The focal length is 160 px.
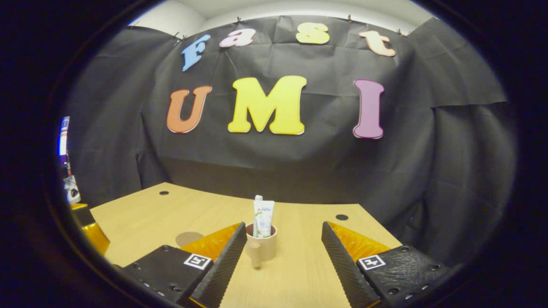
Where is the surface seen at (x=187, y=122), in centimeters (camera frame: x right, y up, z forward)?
(-48.1, 19.8, 72.7)

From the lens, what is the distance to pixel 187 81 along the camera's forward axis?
0.743m

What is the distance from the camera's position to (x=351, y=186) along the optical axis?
2.050 ft

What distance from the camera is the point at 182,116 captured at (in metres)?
0.736

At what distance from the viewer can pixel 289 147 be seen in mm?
648

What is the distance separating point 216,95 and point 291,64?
0.421 m

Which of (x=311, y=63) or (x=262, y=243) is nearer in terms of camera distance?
(x=262, y=243)

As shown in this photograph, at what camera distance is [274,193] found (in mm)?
685

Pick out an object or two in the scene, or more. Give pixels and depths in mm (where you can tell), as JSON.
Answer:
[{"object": "coaster", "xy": [188, 238], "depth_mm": 319}, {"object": "cup", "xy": [262, 245]}, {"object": "toothpaste", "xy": [263, 218], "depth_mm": 298}, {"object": "wooden counter", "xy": [305, 278]}]

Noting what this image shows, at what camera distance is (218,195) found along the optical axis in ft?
2.286

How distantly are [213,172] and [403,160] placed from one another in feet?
3.062

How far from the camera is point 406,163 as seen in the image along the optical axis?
532 millimetres

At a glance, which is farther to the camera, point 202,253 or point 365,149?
point 365,149

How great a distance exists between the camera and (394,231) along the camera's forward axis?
1.857 feet

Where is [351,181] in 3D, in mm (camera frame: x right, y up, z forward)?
(351, -143, 622)

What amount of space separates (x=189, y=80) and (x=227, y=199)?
32.45 inches

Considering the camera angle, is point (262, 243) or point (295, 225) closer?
point (262, 243)

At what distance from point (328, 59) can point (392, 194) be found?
851mm
